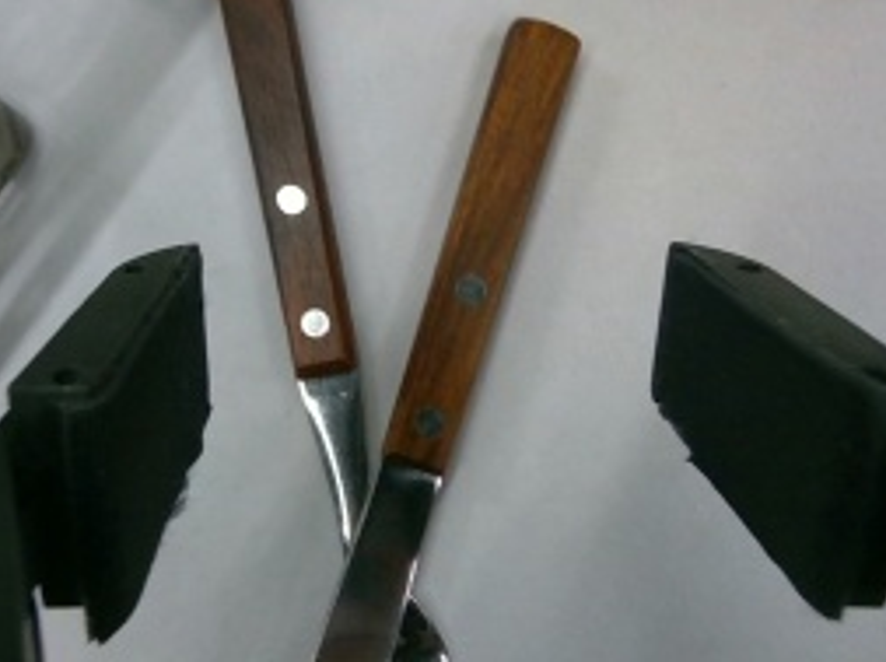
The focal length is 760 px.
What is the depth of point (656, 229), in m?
0.163
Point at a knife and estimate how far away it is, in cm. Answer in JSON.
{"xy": [527, 89], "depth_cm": 16.1}
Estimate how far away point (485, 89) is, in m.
0.173
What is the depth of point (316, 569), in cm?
15.5
